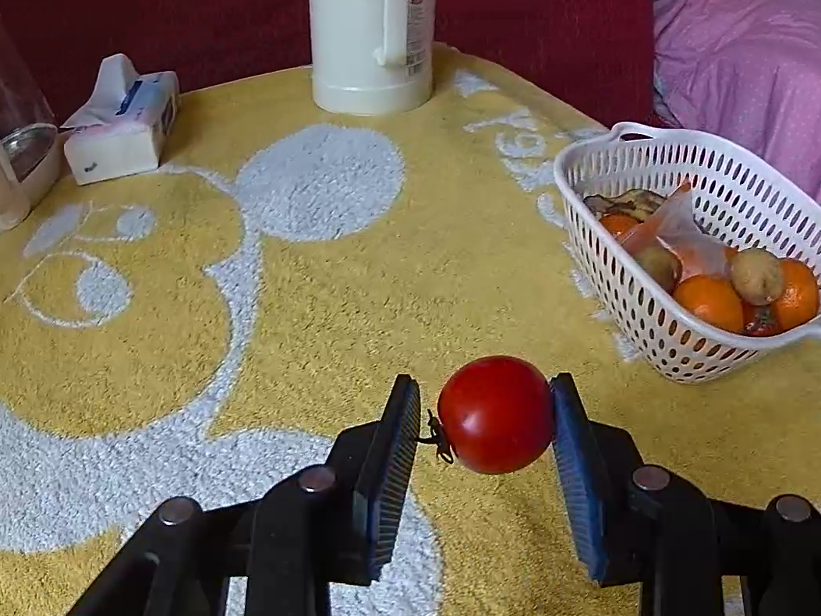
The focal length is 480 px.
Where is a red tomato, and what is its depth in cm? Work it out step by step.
Location: (494, 410)
Edges: (448, 438), (548, 390)
Size in the image = sqrt((548 - 448)**2 + (438 - 390)**2) = 111 px
Actual size ~ 2.7 cm
Depth = focal length * actual size / size in the image = 480 * 2.7 / 111 = 11.7 cm
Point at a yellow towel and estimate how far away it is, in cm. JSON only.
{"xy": [178, 329], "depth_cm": 22.8}
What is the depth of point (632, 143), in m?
0.287
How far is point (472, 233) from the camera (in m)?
0.310
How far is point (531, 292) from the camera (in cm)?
27.6
